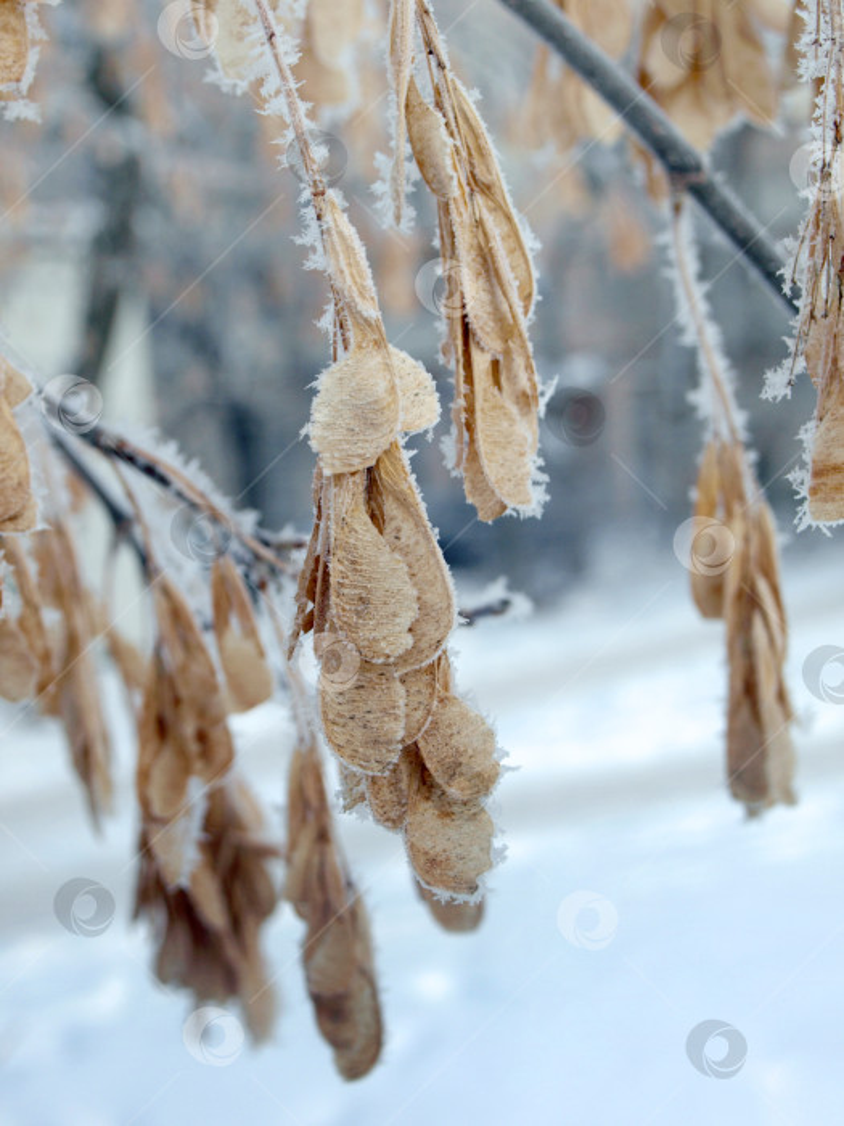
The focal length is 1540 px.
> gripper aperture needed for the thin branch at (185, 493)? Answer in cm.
0.5 cm.
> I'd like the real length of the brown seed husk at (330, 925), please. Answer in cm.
7.0 cm.
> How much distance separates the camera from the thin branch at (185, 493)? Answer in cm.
31.3 cm.
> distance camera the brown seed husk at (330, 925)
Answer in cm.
32.2 cm.
